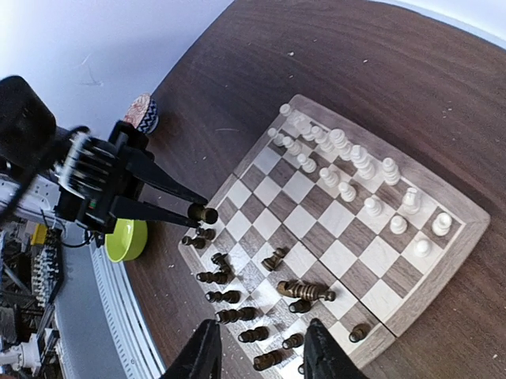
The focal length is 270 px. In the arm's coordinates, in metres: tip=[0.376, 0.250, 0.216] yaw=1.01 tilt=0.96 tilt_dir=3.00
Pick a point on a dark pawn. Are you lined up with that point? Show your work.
Dark pawn: at (258, 333)
Where the gripper would land if lowered straight down: (355, 308)
Gap right in the picture ≈ -0.102 m
Gap up in the picture ≈ -0.022 m
Picture right, in the arm's axes = (cos(yaw), sin(yaw)) = (cos(1.01), sin(1.01)) = (0.532, 0.847)
Picture up, in the arm's axes = (-sin(yaw), cos(yaw)) = (-0.847, 0.532)
Move = gap right * picture right + gap up * picture up = -0.102 * (0.532, 0.847) + (-0.022) * (-0.847, 0.532) = (-0.036, -0.098) m
New position = tip + move = (0.376, 0.250) + (-0.036, -0.098) = (0.340, 0.152) m
Length of the move = sqrt((-0.036)^2 + (-0.098)^2) = 0.104 m
Lined up (within 0.02 m)? 0.104 >= 0.02, so no
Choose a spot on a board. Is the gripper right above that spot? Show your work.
Board: at (273, 205)
Where the gripper would land if lowered straight down: (355, 308)
Gap right in the picture ≈ -0.085 m
Gap up in the picture ≈ 0.126 m
Picture right, in the arm's axes = (cos(yaw), sin(yaw)) = (cos(1.01), sin(1.01)) = (0.532, 0.847)
Picture up, in the arm's axes = (-sin(yaw), cos(yaw)) = (-0.847, 0.532)
Move = gap right * picture right + gap up * picture up = -0.085 * (0.532, 0.847) + 0.126 * (-0.847, 0.532) = (-0.152, -0.005) m
New position = tip + move = (0.376, 0.250) + (-0.152, -0.005) = (0.224, 0.245) m
Length of the move = sqrt((-0.152)^2 + (-0.005)^2) = 0.152 m
Lined up (within 0.02 m)? 0.152 >= 0.02, so no
